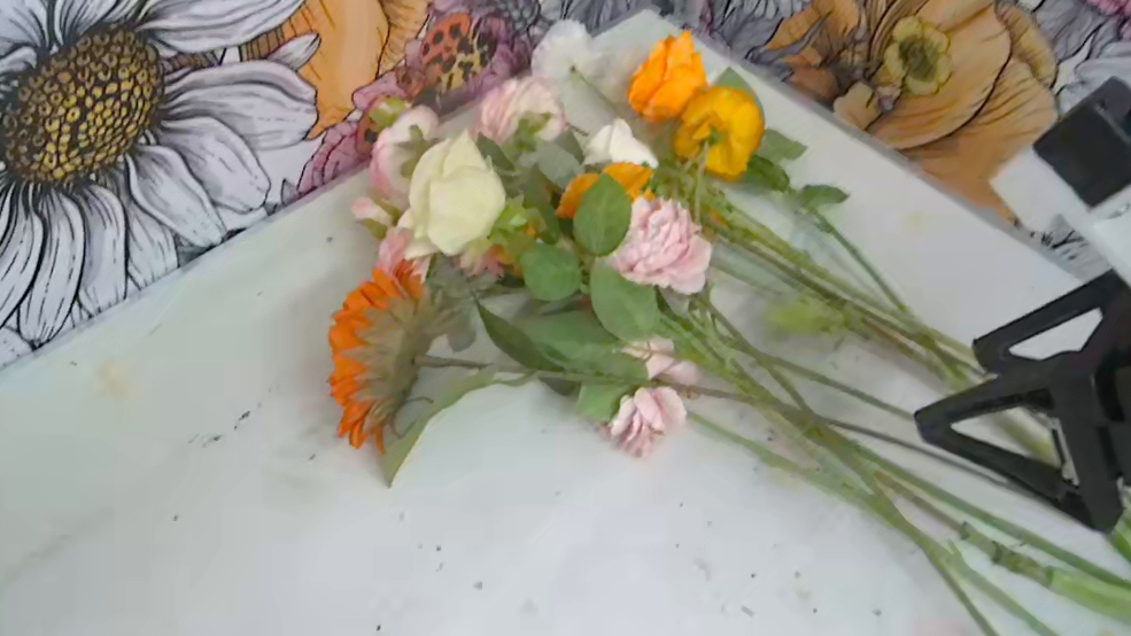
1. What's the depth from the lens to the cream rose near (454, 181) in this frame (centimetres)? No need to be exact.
46
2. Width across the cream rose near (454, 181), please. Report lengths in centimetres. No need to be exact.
6
